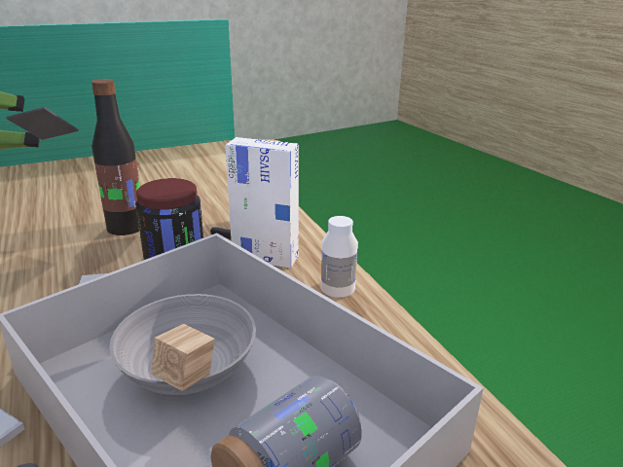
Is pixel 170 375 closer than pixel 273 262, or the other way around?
pixel 170 375

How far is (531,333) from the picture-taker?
82.15 inches

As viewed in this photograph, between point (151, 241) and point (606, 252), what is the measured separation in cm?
258.5

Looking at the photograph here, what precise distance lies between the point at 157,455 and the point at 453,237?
8.184ft

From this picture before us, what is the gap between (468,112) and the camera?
4.10m

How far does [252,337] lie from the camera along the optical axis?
0.54 meters

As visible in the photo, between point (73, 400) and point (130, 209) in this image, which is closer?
point (73, 400)

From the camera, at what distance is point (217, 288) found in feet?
2.30

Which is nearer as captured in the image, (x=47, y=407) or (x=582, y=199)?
(x=47, y=407)

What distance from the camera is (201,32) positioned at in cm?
114.8

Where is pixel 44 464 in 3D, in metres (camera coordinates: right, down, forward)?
(-0.229, 0.199, 0.459)

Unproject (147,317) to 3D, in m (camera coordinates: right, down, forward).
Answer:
(-0.179, 0.092, 0.584)

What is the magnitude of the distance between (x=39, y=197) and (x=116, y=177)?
26.1 cm

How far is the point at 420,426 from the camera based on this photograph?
498 millimetres

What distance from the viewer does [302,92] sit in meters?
4.23

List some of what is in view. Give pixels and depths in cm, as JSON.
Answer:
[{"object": "bottle", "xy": [114, 162], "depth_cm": 78.3}, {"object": "tile", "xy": [42, 123], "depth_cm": 75.4}]

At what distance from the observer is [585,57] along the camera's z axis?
3213 mm

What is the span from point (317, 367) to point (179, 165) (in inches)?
26.75
